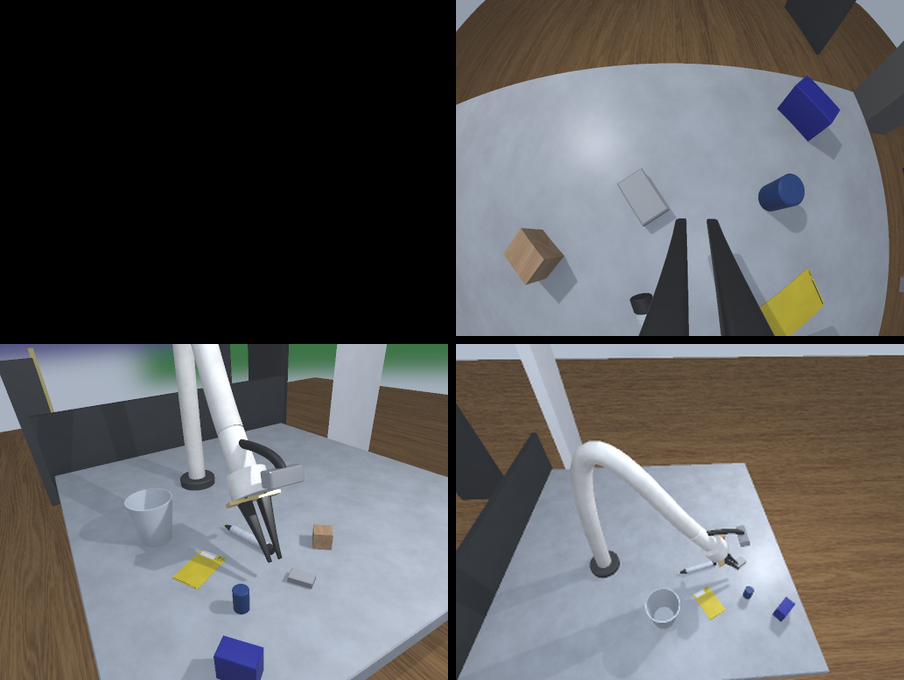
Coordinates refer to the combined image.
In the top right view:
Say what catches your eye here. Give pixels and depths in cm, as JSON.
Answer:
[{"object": "card", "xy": [793, 305], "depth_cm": 13.4}, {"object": "block", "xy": [642, 197], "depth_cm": 14.8}, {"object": "cylinder", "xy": [782, 193], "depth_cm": 12.7}]

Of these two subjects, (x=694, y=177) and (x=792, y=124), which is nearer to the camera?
(x=694, y=177)

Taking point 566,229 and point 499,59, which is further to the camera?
point 499,59

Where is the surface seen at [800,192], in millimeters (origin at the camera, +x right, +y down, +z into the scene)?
(88, 18, 128)

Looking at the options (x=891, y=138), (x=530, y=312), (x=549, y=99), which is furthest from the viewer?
(x=891, y=138)

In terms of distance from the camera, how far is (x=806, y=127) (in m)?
0.17

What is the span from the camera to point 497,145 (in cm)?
16.7

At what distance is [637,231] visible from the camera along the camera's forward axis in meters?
0.15

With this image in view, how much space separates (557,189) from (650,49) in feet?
3.77

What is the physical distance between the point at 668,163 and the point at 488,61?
85.45 inches

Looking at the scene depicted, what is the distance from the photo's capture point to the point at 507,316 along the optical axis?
0.369ft

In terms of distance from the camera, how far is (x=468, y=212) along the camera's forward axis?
140 millimetres

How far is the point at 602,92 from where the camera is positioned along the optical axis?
0.19 metres

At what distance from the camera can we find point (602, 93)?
18.9 cm

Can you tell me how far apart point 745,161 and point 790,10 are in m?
2.15

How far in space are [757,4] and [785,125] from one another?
1973 millimetres

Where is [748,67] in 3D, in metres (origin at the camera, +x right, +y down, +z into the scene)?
(0.403, -0.597, 1.043)

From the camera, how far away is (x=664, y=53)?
1039mm
